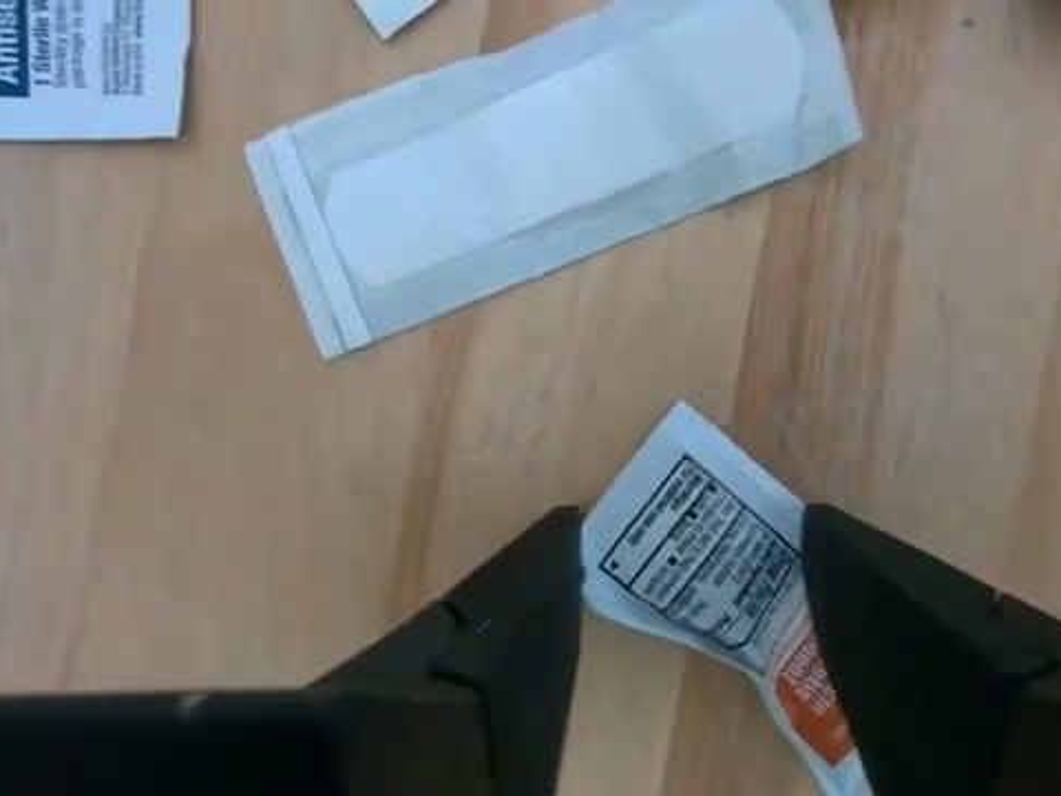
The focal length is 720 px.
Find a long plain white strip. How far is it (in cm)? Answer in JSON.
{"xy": [597, 129], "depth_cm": 9.8}
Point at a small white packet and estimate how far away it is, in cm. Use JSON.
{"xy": [690, 540], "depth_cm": 10.1}
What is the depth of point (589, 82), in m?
0.098
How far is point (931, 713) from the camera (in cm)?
7.0
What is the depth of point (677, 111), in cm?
9.8
